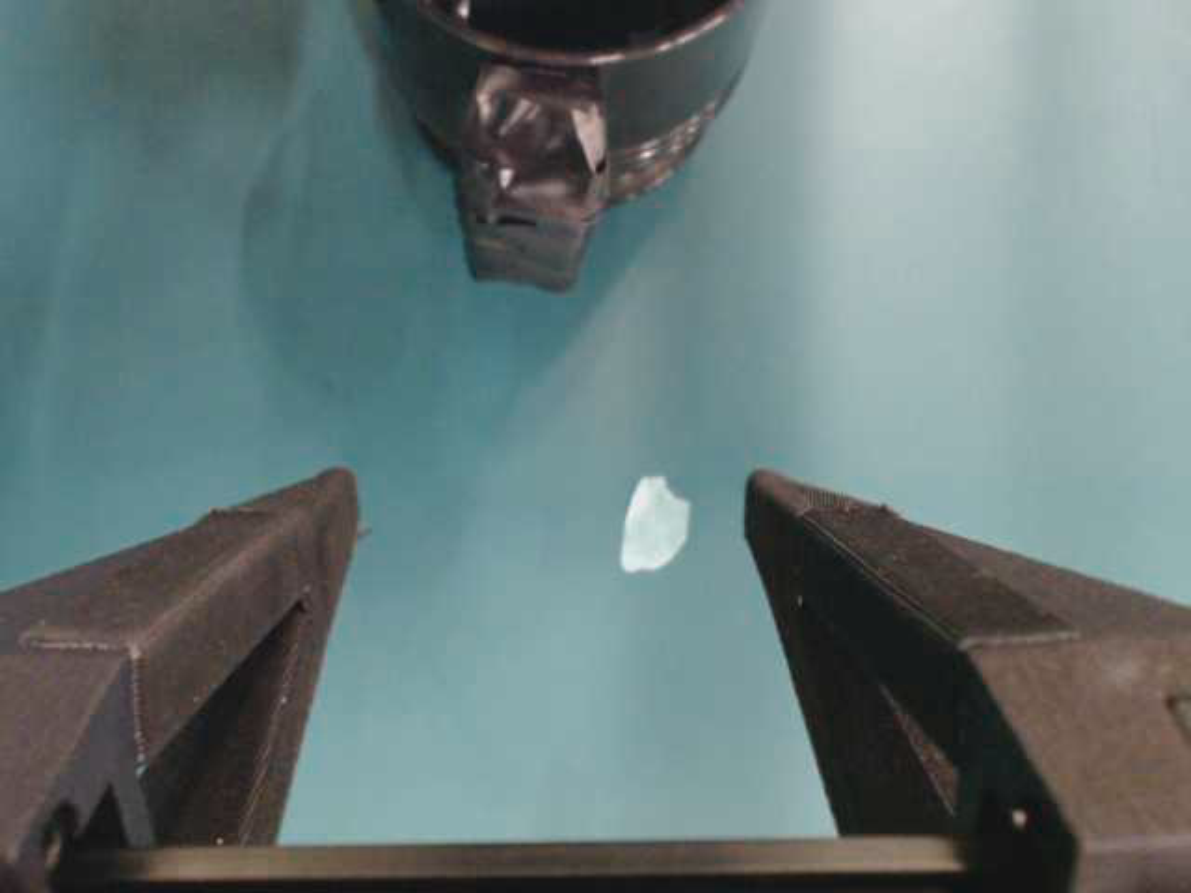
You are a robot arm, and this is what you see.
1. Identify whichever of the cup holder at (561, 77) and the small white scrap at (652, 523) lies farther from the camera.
small white scrap
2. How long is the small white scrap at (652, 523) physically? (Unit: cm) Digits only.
2
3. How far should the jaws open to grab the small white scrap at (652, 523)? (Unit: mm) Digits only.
13
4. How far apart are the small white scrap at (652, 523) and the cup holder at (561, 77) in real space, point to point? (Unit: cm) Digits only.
9
